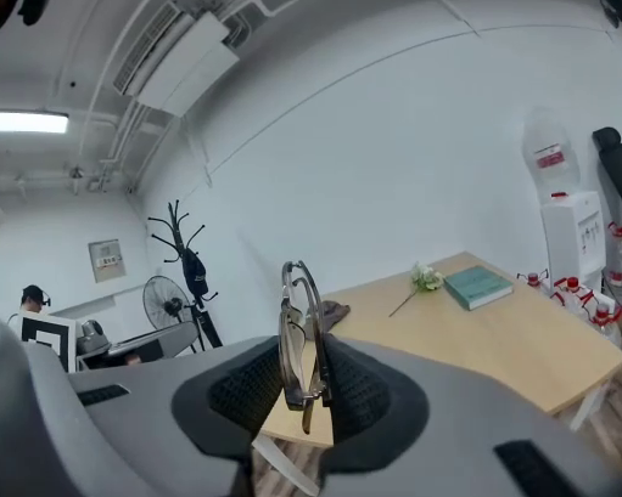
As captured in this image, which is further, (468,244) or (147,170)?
(147,170)

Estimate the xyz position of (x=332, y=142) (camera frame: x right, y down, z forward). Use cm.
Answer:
(17.6, -81.1, 129.5)

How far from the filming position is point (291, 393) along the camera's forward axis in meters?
0.089

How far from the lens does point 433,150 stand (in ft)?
3.420

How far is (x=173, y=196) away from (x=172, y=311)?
1606 millimetres

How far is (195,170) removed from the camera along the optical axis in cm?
190.4

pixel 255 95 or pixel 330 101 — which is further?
pixel 255 95

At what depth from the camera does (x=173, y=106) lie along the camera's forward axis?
1403 millimetres

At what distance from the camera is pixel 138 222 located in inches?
99.26

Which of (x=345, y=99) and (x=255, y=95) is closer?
(x=345, y=99)

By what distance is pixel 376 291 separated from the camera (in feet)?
3.457

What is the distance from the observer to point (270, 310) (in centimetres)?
175.6

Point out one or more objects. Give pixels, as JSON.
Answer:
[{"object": "glasses", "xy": [300, 297]}]

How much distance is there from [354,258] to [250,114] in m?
1.695

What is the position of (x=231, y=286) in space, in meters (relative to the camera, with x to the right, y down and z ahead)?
(-0.877, 0.425, 1.923)

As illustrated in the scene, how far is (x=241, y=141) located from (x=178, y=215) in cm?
140.9

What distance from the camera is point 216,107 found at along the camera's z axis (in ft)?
5.530

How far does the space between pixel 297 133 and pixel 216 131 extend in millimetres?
1085
